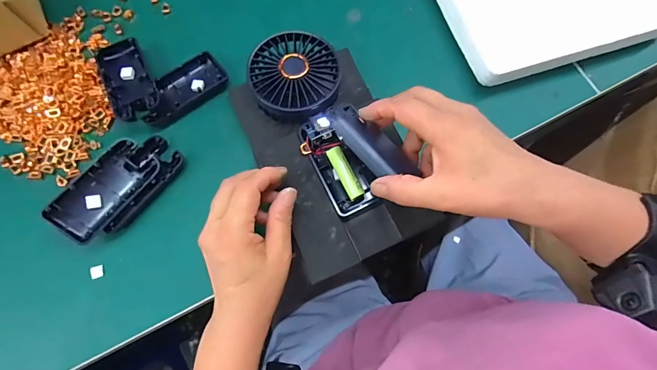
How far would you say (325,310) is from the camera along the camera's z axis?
1.673 feet

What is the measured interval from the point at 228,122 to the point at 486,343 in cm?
30.3

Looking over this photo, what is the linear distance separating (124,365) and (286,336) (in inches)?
12.10

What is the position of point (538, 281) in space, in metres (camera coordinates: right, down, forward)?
(0.305, 0.141, 0.521)

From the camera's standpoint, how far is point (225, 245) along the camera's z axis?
25.5cm

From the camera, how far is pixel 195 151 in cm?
35.9

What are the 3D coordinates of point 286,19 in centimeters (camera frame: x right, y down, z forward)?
(-4.8, -19.2, 41.6)

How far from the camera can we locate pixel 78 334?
1.339 feet

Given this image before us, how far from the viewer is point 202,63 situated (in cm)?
38.2

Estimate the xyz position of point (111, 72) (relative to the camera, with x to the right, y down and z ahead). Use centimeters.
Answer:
(-21.7, -11.3, 36.0)

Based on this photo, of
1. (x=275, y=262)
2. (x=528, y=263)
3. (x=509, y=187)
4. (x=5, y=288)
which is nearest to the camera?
(x=509, y=187)

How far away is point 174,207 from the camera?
0.361 meters

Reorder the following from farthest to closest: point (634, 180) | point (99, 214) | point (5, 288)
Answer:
1. point (634, 180)
2. point (5, 288)
3. point (99, 214)

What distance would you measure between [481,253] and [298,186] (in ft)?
1.327

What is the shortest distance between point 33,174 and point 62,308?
16.1 centimetres

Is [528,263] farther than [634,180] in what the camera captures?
Yes

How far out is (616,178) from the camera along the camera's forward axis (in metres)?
0.509

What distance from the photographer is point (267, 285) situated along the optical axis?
0.269 m

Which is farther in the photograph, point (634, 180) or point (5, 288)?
point (634, 180)

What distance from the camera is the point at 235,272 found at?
0.847ft

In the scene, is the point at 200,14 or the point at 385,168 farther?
the point at 200,14

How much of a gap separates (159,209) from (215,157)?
0.242 feet

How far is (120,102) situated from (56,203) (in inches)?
4.31
